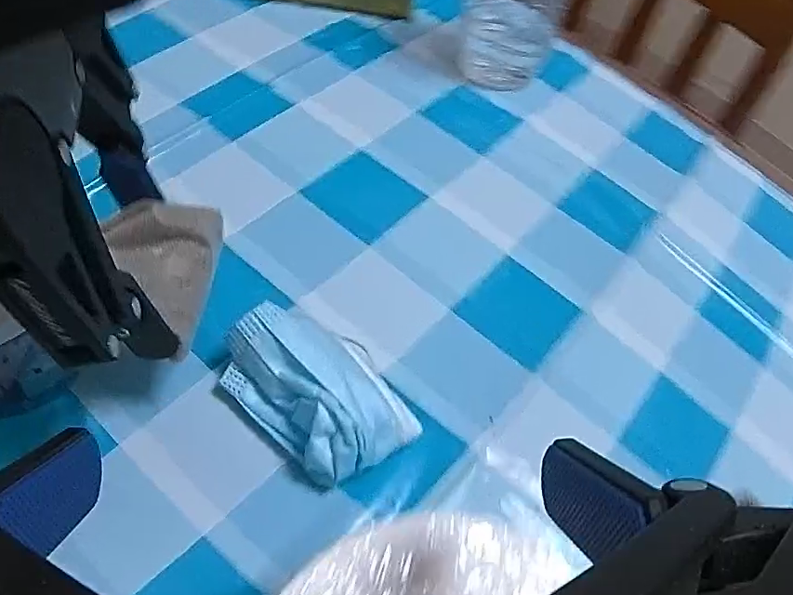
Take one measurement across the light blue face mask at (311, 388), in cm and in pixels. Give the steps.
Real span ≈ 8.4 cm
Opposite edges: (242, 317), (380, 459)
Span in pixels = √((380 − 242)² + (459 − 317)²) = 198 px
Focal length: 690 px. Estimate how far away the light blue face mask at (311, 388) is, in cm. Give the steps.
Depth = focal length × real span / span in pixels = 690 × 8.4 / 198 = 29.3 cm
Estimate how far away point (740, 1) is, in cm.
63.8
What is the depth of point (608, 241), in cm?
39.4
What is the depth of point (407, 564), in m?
0.176
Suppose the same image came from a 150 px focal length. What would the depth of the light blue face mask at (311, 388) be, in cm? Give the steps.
Depth = focal length × real span / span in pixels = 150 × 8.4 / 198 = 6.4 cm
